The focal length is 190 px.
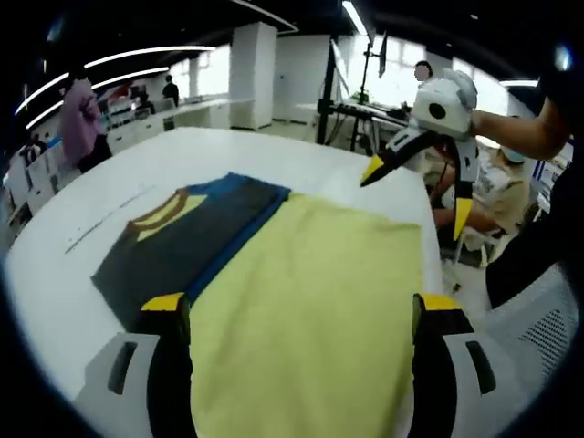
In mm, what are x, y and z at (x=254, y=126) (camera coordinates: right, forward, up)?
(-1050, 3992, 2002)

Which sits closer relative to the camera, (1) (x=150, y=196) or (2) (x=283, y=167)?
(1) (x=150, y=196)

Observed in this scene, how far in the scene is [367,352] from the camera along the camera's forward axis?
0.137 m

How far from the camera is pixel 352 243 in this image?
257mm

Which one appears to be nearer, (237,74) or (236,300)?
(236,300)

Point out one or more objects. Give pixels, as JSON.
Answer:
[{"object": "white table", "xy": [74, 274]}]

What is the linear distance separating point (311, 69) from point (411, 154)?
201.47 inches

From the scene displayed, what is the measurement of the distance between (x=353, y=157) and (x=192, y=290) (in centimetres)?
53.3

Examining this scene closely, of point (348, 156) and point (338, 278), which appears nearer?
point (338, 278)

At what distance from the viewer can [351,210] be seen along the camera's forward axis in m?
0.319

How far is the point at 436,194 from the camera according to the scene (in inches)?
34.35

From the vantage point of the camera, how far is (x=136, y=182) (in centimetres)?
35.6

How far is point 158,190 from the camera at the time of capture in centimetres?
33.2

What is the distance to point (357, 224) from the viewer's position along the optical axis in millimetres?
289

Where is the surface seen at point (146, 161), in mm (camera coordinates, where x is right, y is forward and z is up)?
(-509, 471, 177)

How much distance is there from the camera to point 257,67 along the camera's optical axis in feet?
10.966

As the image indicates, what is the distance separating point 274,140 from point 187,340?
0.648m

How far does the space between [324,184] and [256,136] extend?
0.418m
